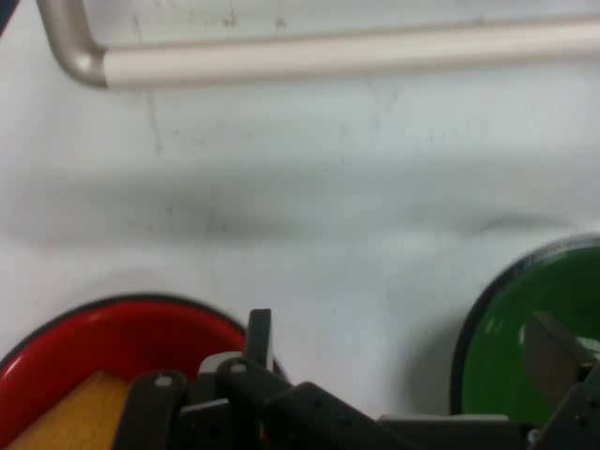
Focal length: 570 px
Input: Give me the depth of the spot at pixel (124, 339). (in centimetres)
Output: about 27.3 cm
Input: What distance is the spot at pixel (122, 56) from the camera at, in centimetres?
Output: about 23.4 cm
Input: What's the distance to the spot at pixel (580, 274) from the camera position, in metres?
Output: about 0.295 m
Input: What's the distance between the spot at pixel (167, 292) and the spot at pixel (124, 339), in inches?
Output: about 2.2 in
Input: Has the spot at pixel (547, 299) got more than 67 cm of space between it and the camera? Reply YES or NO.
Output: NO
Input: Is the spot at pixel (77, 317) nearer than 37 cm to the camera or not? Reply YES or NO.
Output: YES
